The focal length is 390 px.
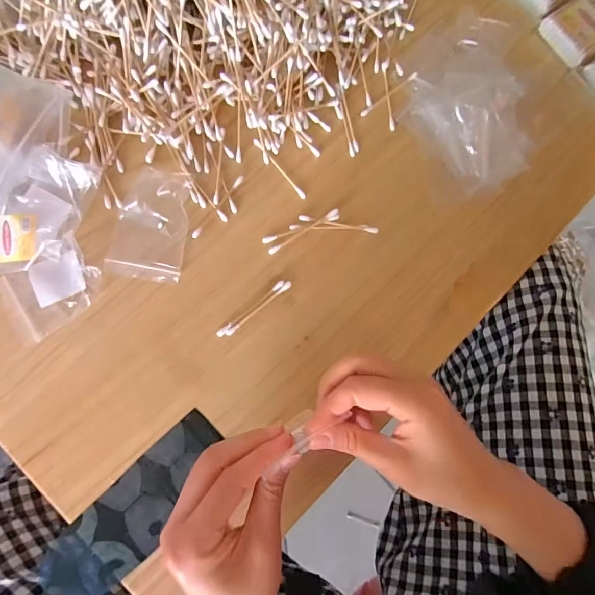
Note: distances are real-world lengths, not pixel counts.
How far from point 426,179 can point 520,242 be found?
11.0 centimetres

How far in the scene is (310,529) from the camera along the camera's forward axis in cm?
80.2

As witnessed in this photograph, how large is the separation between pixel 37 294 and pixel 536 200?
465mm

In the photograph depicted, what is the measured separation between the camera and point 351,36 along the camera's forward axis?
0.36m

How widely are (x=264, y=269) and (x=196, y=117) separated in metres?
0.15

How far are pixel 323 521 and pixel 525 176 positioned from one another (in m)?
0.75

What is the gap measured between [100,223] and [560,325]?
41.9cm

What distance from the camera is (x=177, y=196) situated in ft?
1.11

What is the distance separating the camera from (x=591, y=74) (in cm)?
38.7

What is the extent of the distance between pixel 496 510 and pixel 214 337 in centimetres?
23.5

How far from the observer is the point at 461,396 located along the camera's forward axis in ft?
1.27

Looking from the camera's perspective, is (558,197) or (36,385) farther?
(558,197)

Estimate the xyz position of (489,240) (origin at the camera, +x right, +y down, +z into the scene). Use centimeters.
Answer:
(18.1, -5.4, 36.4)

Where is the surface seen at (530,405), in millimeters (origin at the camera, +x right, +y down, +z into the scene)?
(204, 95, 337)

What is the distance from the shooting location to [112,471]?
314 mm

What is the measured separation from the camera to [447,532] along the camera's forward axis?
35.2 centimetres

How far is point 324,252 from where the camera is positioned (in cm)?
34.5

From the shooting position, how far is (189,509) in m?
0.23

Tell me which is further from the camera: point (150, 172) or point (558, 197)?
point (558, 197)

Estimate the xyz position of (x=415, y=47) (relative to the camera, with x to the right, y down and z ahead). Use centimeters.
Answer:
(11.7, -24.9, 38.4)
